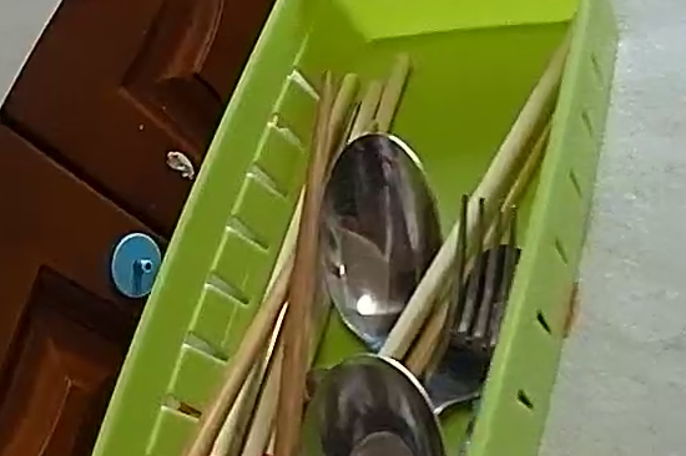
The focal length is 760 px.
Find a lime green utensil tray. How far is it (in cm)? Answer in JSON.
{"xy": [480, 3], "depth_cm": 25.9}
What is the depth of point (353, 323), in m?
0.223
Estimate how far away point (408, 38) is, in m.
0.284
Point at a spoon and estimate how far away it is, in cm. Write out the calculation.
Location: (383, 233)
Endpoints: (322, 238), (441, 244)
Size in the image = √((441 - 322)² + (244 - 238)²) = 119 px
True size ≈ 3.6 cm
Distance = focal length × true size / size in the image = 760 × 3.6 / 119 = 23.0 cm
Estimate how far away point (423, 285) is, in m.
0.212
